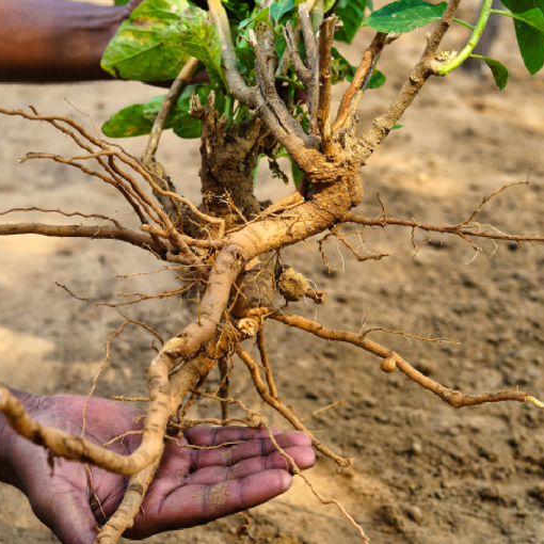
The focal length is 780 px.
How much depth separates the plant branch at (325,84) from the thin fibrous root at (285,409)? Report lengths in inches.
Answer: 2.5 in farther.
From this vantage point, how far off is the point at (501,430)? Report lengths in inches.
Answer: Close to 23.0 in.
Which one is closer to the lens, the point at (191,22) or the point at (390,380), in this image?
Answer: The point at (191,22) is closer to the camera.
